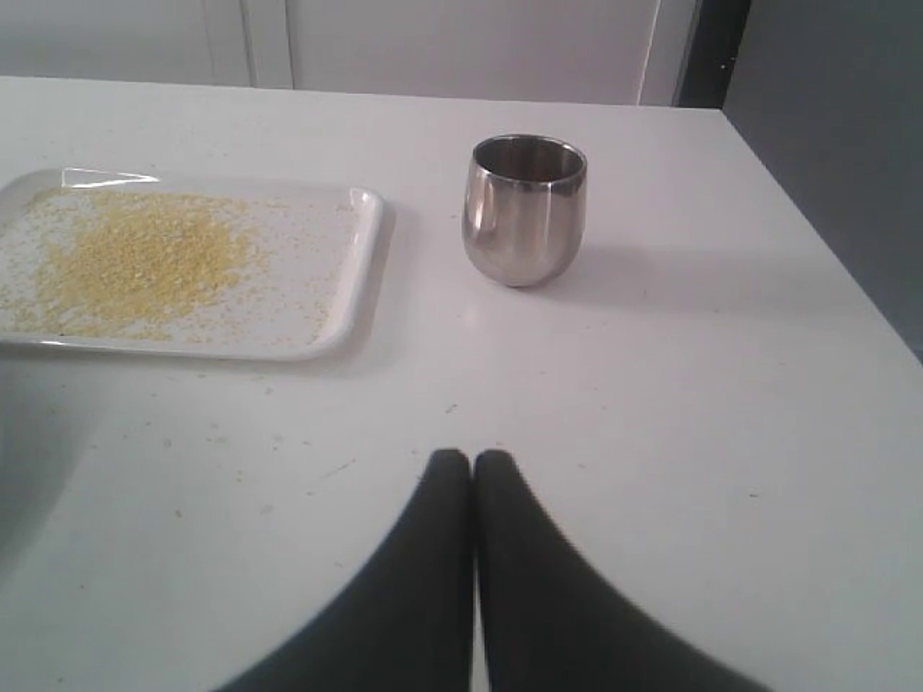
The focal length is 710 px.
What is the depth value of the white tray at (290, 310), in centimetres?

Somewhere near 42.0 centimetres.

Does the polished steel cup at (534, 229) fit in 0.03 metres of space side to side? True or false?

False.

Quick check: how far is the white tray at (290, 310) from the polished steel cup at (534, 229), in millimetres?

Close to 151 millimetres.

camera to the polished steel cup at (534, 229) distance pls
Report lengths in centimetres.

The depth is 41.3 centimetres.

